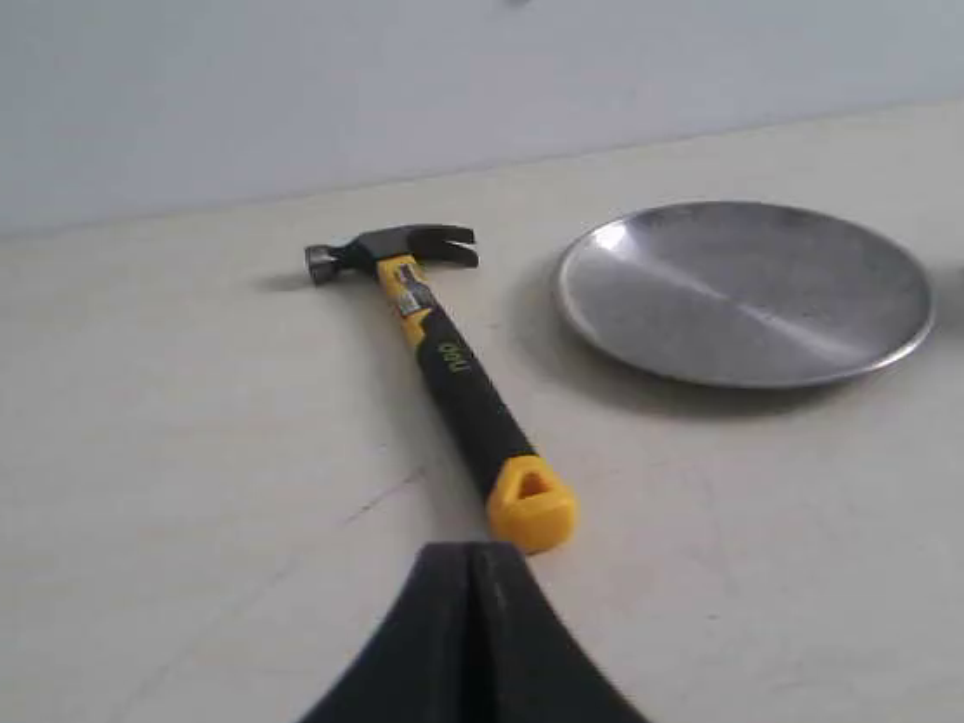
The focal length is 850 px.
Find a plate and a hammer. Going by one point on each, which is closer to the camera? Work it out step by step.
Plate: pixel (746, 292), depth ≈ 49.6 cm
Hammer: pixel (444, 371), depth ≈ 41.9 cm
Depths: 41.9 < 49.6
Answer: hammer
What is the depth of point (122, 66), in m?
0.617
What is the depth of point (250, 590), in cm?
36.1
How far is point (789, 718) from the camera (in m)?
0.279
